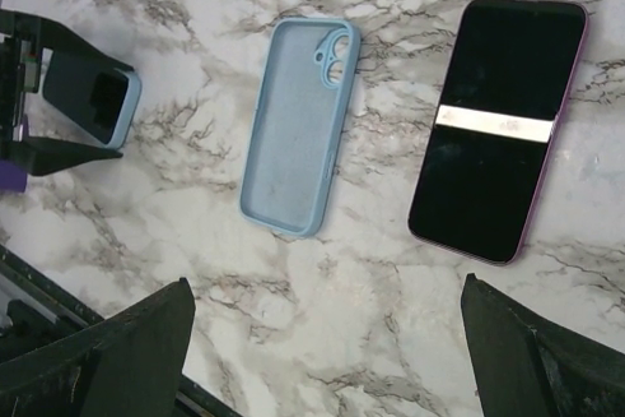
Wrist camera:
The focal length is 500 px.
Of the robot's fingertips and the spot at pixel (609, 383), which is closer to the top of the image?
the robot's fingertips

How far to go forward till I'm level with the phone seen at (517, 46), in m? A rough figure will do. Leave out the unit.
0.17

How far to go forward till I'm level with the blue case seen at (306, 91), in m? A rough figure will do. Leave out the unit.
0.22

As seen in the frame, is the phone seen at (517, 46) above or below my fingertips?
above

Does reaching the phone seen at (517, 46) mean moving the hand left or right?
right

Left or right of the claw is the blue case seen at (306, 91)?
left

